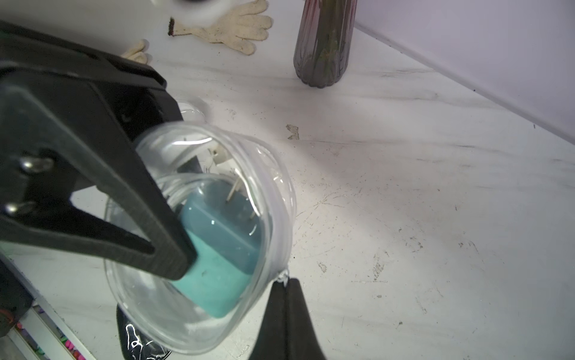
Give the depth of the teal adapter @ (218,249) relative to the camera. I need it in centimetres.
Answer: Depth: 8.5 cm.
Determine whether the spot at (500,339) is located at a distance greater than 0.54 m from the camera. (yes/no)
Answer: no
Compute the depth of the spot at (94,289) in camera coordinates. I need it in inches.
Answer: Somewhere near 12.1 in.
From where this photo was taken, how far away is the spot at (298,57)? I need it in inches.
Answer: 14.6 in or so.
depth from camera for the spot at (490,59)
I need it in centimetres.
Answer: Around 37.2 cm.
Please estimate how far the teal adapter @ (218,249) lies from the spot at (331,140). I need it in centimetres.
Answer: Just about 32.2 cm.
